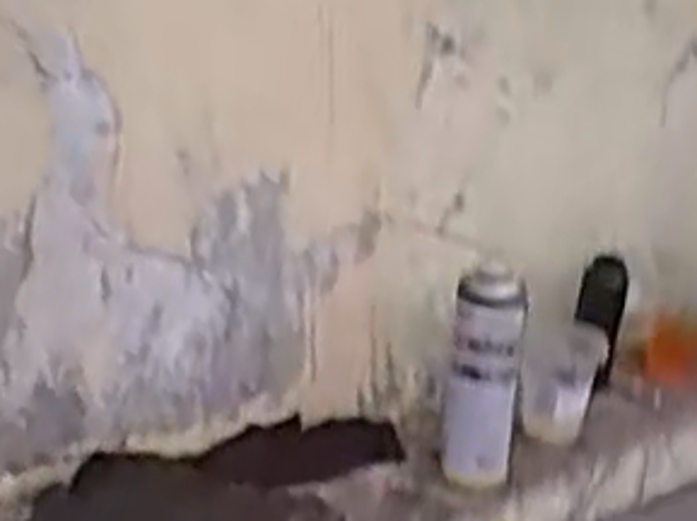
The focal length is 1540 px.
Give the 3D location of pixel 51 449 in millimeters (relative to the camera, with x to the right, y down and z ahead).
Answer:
(-259, 166, 1368)

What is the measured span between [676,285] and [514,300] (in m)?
0.350

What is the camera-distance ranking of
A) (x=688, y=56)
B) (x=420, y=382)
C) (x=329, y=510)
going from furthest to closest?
(x=688, y=56) → (x=420, y=382) → (x=329, y=510)

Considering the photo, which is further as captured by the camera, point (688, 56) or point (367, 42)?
point (688, 56)

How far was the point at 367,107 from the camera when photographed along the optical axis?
59.59 inches

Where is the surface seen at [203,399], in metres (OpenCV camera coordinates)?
(-0.134, 0.129, 1.438)

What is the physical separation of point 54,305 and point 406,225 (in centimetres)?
35.1

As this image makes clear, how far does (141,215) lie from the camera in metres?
1.369

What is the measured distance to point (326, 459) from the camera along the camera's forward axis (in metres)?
1.494

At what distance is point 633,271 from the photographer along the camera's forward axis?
167.6 centimetres

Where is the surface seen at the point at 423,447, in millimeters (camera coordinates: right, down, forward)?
(73, 183, 1502)

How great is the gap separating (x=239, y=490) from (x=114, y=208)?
0.877ft

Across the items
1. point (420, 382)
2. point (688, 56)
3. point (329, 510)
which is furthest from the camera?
point (688, 56)

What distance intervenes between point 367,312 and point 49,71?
0.391 meters

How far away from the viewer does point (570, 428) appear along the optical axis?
59.90 inches

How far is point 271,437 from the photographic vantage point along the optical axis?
1.495m

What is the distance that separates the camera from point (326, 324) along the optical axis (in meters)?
1.502

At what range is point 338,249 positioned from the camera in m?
1.484

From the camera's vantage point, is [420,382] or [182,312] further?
[420,382]

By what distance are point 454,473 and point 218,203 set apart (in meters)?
0.335

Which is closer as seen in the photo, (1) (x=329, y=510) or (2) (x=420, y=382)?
(1) (x=329, y=510)

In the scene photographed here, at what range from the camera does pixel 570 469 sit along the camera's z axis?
1.542m

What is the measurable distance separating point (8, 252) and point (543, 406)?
52.8 centimetres
